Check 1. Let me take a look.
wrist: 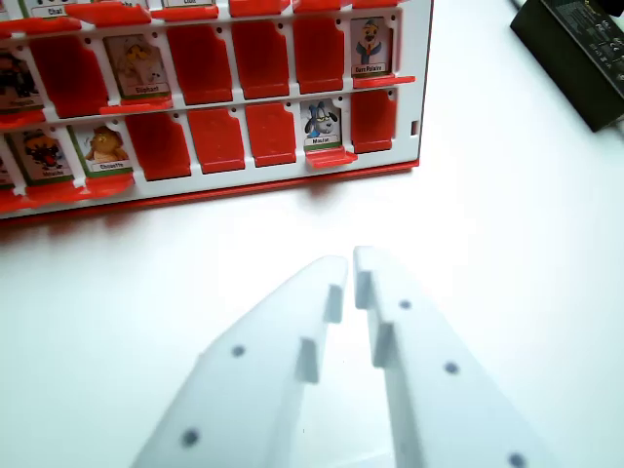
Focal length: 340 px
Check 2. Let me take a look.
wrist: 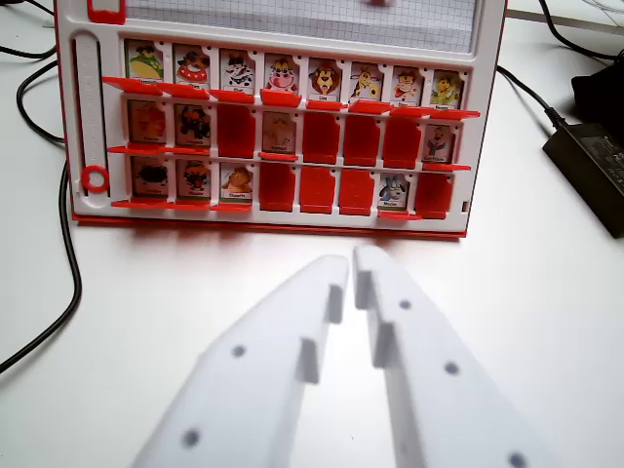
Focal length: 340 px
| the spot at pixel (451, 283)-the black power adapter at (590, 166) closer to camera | spot at pixel (451, 283) |
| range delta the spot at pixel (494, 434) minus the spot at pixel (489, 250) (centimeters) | -23.8 |
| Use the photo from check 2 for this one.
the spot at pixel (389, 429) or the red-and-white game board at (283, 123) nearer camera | spot at pixel (389, 429) |
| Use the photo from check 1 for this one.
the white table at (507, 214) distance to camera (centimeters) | 23.1 |
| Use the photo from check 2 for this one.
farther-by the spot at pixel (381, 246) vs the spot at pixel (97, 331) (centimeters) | 6.3 |
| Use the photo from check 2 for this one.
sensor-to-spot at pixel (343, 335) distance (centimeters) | 23.3 |
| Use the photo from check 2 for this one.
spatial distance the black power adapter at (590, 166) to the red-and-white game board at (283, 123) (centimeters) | 29.6 |
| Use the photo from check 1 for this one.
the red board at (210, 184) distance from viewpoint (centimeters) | 20.6 |
